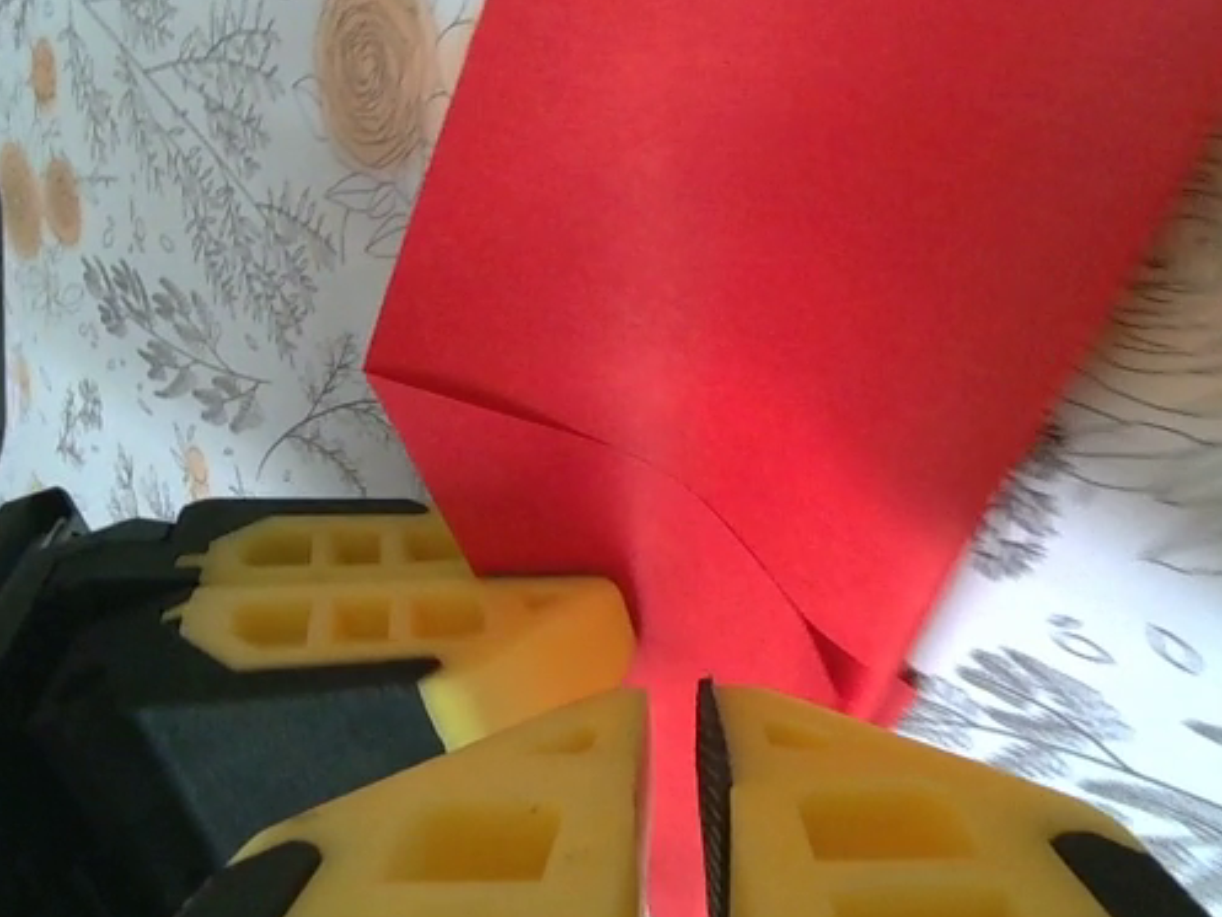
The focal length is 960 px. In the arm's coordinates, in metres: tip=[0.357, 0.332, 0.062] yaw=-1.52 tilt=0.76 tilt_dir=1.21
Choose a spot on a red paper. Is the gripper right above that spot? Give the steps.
Red paper: at (854, 67)
Spot straight below the gripper: (900, 588)
Offset right in the picture ≈ -0.005 m
Offset up in the picture ≈ 0.066 m
Picture right, in the arm's axes = (cos(yaw), sin(yaw)) = (cos(-1.52), sin(-1.52)) = (0.051, -0.999)
Picture up, in the arm's axes = (-sin(yaw), cos(yaw)) = (0.999, 0.051)
Move = offset right × picture right + offset up × picture up = -0.005 × (0.051, -0.999) + 0.066 × (0.999, 0.051) = (0.066, 0.008) m
Goal = tip + move = (0.357, 0.332) + (0.066, 0.008) = (0.423, 0.340) m
Distance to move = √(0.066² + 0.008²) = 0.066 m
Lined up (within 0.02 m)? 0.066 ≥ 0.02, so no
